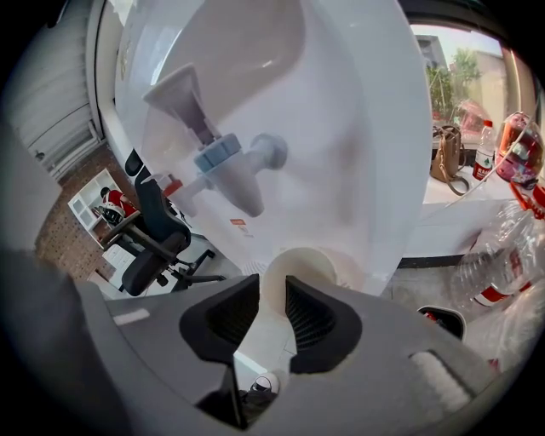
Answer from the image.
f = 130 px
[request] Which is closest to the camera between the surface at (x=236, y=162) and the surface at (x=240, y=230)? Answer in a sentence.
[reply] Depth-wise, of the surface at (x=236, y=162) and the surface at (x=240, y=230), the nearer is the surface at (x=236, y=162).
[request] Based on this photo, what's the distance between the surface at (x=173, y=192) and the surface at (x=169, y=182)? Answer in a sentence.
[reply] The Euclidean distance from the surface at (x=173, y=192) to the surface at (x=169, y=182) measures 0.013 m.
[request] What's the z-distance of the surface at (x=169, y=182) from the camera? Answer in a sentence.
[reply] Along the camera's viewing axis, the surface at (x=169, y=182) is 0.116 m out.
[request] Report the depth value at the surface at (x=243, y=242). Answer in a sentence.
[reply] The surface at (x=243, y=242) has a depth from the camera of 0.218 m.
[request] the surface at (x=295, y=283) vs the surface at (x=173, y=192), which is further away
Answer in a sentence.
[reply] Ranking the surface at (x=295, y=283) and the surface at (x=173, y=192) by depth, the farther comes out as the surface at (x=173, y=192).
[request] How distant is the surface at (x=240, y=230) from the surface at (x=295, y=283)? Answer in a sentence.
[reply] In the real scene, the surface at (x=295, y=283) and the surface at (x=240, y=230) are separated by 0.130 m, point to point.
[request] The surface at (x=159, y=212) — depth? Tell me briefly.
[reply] The camera depth at the surface at (x=159, y=212) is 0.662 m.
